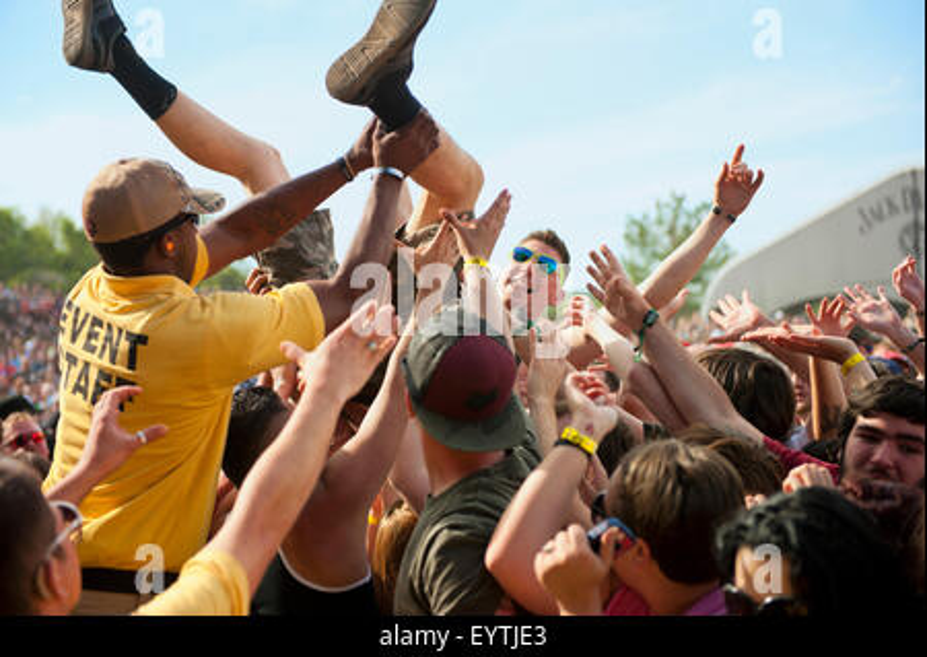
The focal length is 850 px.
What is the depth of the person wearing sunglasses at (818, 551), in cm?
152.4
